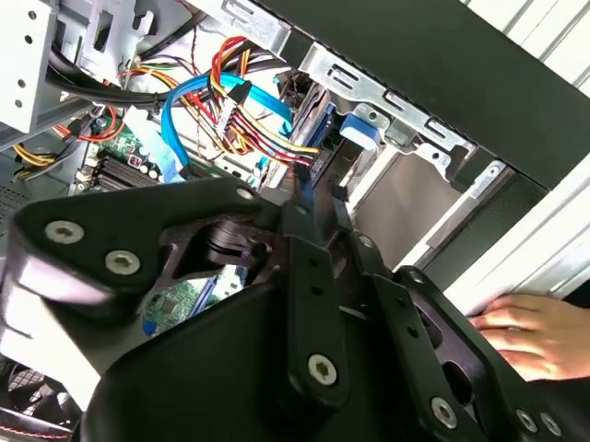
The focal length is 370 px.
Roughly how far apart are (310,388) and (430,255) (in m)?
0.141

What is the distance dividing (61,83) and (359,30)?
175 millimetres

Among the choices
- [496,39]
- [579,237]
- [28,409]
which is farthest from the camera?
[579,237]

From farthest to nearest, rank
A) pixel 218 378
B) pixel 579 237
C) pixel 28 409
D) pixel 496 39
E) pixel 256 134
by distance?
pixel 579 237
pixel 28 409
pixel 256 134
pixel 496 39
pixel 218 378

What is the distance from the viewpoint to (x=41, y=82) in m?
0.162

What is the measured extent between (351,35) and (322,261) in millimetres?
89

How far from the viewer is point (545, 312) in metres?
0.375

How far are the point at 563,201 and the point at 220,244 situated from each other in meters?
0.372

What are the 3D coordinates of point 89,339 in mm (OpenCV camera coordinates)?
(-37, 22, 65)

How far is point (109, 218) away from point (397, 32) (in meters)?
0.116

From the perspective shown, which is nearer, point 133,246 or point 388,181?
point 133,246

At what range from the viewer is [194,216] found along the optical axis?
9.0 centimetres

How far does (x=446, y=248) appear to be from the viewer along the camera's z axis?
17.7cm

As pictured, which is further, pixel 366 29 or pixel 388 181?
pixel 388 181

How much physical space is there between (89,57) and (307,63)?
0.186 meters

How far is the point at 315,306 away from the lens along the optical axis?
3.08 inches

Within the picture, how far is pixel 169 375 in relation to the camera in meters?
0.059

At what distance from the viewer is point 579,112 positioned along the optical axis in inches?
5.57

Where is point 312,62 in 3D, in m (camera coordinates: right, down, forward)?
(0.008, -0.062, 0.143)

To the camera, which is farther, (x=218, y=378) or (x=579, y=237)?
(x=579, y=237)

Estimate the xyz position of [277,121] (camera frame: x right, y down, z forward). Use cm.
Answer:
(-1.4, -8.5, 31.5)

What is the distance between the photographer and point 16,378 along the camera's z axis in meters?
0.336

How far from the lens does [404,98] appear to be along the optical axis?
0.482ft
